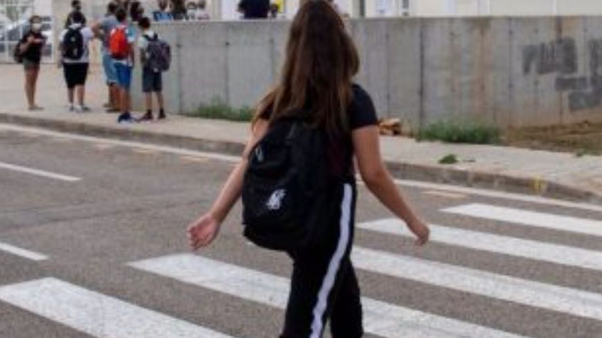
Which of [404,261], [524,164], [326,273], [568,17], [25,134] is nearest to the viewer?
[326,273]

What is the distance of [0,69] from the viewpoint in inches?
1250

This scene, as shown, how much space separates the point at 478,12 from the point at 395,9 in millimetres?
2182

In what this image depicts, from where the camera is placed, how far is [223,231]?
31.3 feet

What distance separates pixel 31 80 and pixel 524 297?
1451 cm

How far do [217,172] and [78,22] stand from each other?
6765 mm

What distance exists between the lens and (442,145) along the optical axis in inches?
574

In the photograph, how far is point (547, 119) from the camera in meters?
20.5

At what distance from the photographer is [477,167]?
12.7 meters

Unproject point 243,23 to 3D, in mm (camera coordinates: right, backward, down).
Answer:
(-903, -18710, -2310)

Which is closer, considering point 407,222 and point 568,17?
point 407,222

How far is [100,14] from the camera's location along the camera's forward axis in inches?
1164

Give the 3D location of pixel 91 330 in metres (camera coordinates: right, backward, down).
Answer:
(-1.19, -6.70, 0.91)

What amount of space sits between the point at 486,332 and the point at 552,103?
14.6 meters

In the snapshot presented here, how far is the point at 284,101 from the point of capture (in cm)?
475

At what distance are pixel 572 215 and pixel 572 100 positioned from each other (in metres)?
11.1

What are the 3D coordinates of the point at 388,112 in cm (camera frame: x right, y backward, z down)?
(135, -1829, -88)

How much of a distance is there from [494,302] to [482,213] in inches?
130

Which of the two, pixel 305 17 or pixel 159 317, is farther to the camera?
pixel 159 317

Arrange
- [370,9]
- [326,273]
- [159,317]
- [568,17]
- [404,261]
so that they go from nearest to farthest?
[326,273] < [159,317] < [404,261] < [568,17] < [370,9]

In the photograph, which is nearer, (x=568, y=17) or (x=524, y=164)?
(x=524, y=164)

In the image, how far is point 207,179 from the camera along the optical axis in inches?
502

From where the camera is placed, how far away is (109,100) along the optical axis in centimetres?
2044
